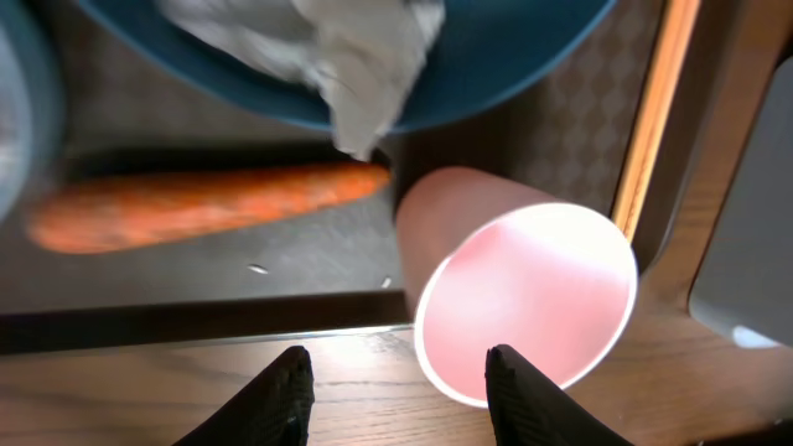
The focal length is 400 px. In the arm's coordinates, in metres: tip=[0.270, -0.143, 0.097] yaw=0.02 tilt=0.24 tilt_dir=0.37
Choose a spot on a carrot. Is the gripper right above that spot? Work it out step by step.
Carrot: at (119, 212)
Where the gripper would land: (346, 214)
Error right in the image ≈ -0.085 m
Error up in the image ≈ 0.017 m
Image right, in the arm's axes = (cos(yaw), sin(yaw)) = (cos(0.02), sin(0.02)) = (1.000, 0.020)
Image up, in the arm's axes = (-sin(yaw), cos(yaw)) = (-0.020, 1.000)
Move = error right * image right + error up * image up = -0.085 * (1.000, 0.020) + 0.017 * (-0.020, 1.000) = (-0.085, 0.015) m
New position = tip + move = (0.270, -0.143) + (-0.085, 0.015) = (0.185, -0.128) m
Distance to move = sqrt((-0.085)^2 + 0.015^2) = 0.086 m
Lined up (within 0.02 m)? 0.086 >= 0.02, so no
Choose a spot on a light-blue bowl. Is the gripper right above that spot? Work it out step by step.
Light-blue bowl: at (508, 37)
Where the gripper would land: (346, 214)
Error right in the image ≈ 0.058 m
Error up in the image ≈ 0.076 m
Image right, in the arm's axes = (cos(yaw), sin(yaw)) = (cos(0.02), sin(0.02)) = (1.000, 0.020)
Image up, in the arm's axes = (-sin(yaw), cos(yaw)) = (-0.020, 1.000)
Move = error right * image right + error up * image up = 0.058 * (1.000, 0.020) + 0.076 * (-0.020, 1.000) = (0.056, 0.077) m
New position = tip + move = (0.270, -0.143) + (0.056, 0.077) = (0.326, -0.066) m
Distance to move = sqrt(0.056^2 + 0.077^2) = 0.095 m
Lined up (within 0.02 m)? 0.095 >= 0.02, so no
